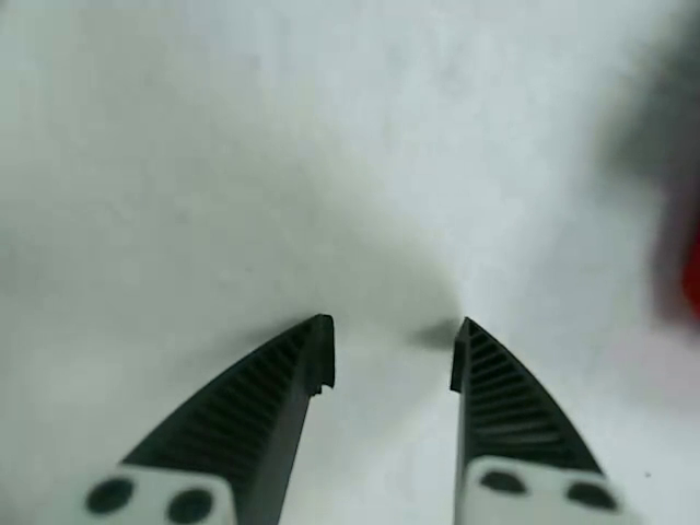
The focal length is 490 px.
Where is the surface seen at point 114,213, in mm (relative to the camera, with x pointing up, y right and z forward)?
(11, -55, 111)

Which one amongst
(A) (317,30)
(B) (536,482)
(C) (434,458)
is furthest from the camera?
(C) (434,458)

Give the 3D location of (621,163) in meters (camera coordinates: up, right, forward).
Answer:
(0.024, 0.062, 0.118)

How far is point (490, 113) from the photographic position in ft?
0.371

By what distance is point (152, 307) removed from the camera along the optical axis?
11.6cm

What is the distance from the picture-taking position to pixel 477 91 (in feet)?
0.367

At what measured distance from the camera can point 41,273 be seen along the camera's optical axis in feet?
0.370

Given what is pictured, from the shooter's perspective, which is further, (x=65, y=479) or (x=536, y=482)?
(x=65, y=479)

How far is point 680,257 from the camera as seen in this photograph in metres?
0.123

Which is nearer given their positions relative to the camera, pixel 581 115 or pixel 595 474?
pixel 595 474

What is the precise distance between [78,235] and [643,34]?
136 millimetres

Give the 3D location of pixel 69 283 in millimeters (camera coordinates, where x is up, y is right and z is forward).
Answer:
(-5, -67, 114)

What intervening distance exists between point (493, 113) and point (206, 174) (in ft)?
0.219

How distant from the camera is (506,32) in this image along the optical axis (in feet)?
0.360

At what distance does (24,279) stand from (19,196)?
0.74 inches

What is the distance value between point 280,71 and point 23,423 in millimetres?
104

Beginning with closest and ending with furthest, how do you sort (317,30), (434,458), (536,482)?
1. (536,482)
2. (317,30)
3. (434,458)

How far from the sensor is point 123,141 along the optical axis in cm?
10.9

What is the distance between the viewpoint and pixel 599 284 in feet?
0.405

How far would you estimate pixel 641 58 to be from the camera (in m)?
0.113

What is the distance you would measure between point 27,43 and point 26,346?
0.067 metres

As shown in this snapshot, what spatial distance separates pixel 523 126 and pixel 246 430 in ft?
0.291

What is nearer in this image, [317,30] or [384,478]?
[317,30]
